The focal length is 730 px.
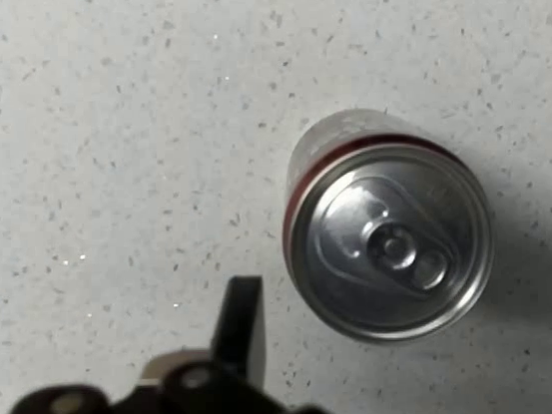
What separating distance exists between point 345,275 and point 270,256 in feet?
0.345

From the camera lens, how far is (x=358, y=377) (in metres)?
0.303

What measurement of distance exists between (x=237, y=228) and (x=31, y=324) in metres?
0.092

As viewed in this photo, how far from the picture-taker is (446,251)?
7.44 inches

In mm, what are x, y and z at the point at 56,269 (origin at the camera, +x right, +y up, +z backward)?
(-87, -25, -296)

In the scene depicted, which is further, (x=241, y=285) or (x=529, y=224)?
(x=529, y=224)

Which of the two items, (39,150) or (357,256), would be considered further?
(39,150)

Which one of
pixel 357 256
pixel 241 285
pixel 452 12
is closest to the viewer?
pixel 241 285

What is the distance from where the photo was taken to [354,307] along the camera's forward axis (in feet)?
0.634

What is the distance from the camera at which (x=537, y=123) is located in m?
0.283

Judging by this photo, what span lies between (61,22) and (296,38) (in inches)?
3.46

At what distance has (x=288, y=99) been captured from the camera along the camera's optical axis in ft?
0.929

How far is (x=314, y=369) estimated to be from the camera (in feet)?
0.992

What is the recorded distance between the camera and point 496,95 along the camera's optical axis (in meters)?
0.282

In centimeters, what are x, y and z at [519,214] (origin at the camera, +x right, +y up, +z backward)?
(9.8, -0.3, -28.9)

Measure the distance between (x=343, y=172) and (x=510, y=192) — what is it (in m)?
0.128

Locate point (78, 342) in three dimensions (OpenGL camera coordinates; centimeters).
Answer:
(-8.0, -5.5, -30.1)

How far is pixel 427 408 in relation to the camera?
305 mm

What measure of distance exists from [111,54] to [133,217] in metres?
0.063

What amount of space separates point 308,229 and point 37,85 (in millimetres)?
147

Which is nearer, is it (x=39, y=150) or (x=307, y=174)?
(x=307, y=174)

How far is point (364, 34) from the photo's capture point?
279 millimetres

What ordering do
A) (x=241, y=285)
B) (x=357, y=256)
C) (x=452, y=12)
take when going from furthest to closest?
(x=452, y=12) → (x=357, y=256) → (x=241, y=285)
